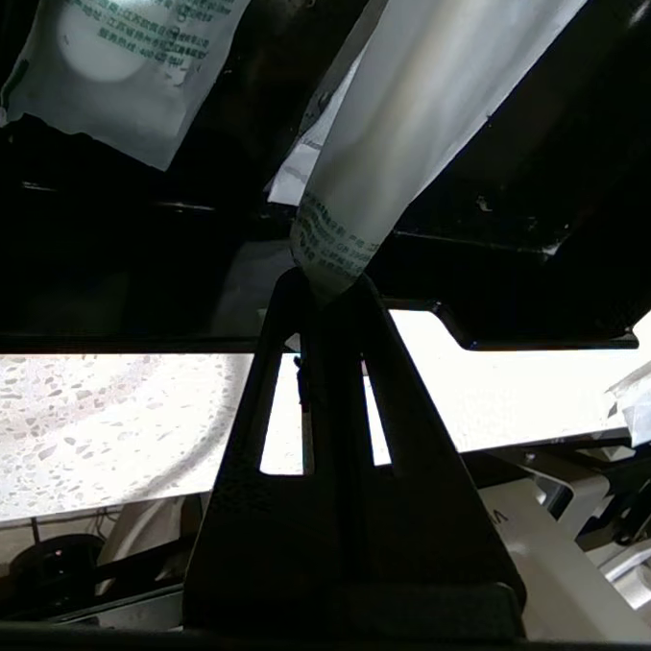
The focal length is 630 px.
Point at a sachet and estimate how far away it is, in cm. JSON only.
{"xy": [127, 45], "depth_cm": 10.0}
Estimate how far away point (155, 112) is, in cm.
11.7
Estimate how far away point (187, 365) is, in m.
0.209
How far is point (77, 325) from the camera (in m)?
0.113
